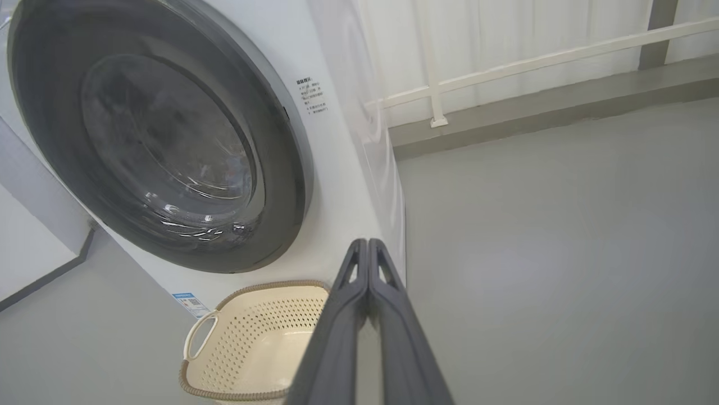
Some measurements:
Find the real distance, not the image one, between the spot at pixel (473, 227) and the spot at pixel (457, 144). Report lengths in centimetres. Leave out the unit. 46.4
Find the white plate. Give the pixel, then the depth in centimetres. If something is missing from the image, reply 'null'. null
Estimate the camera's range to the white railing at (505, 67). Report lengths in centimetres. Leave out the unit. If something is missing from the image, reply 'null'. 99.0
